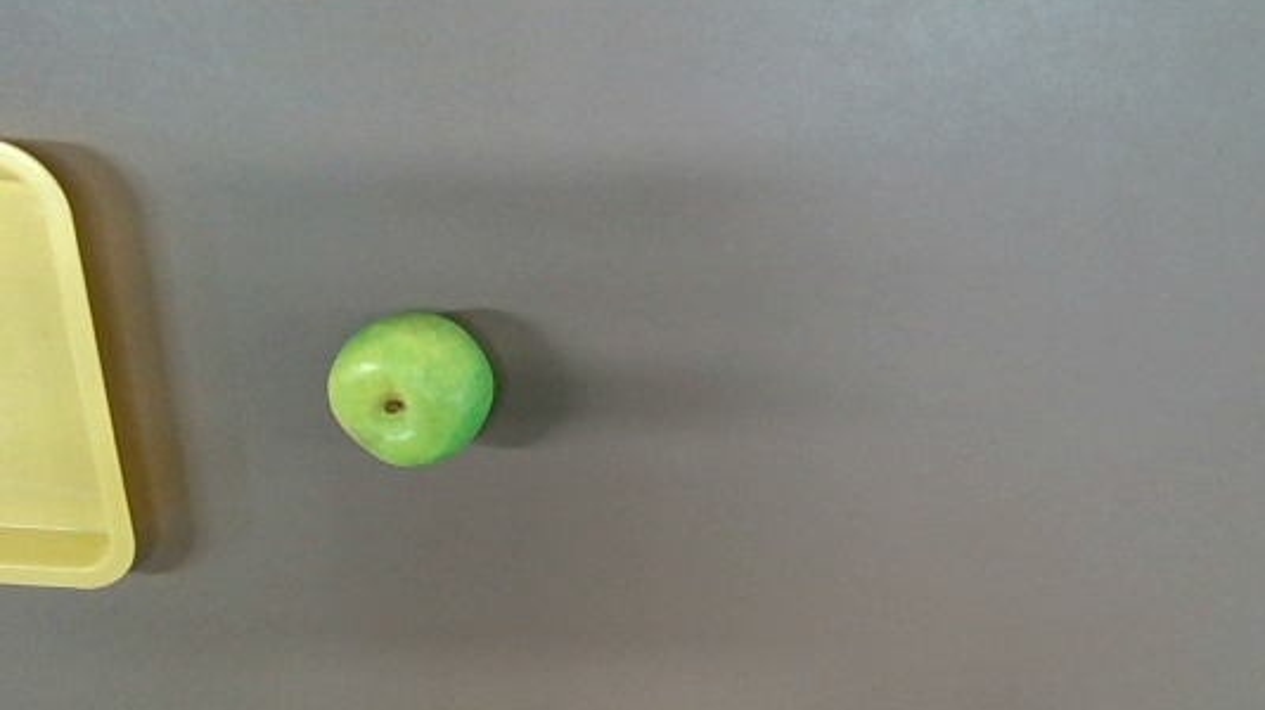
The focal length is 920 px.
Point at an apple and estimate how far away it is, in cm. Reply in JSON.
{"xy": [413, 379], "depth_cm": 46.1}
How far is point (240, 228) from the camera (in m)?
0.506
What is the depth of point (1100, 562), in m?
0.562
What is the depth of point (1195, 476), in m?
0.540
